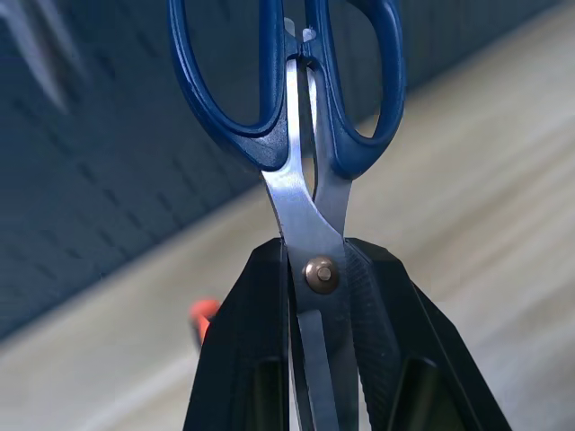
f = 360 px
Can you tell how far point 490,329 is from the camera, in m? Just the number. 0.181
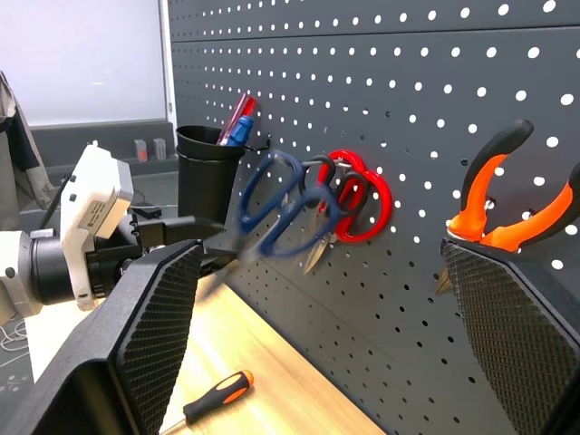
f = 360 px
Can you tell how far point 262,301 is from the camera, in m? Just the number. 0.579
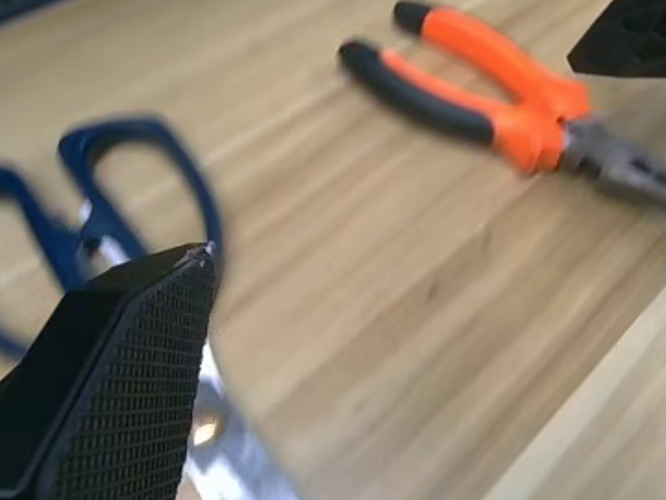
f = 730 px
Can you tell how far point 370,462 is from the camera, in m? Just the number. 0.200
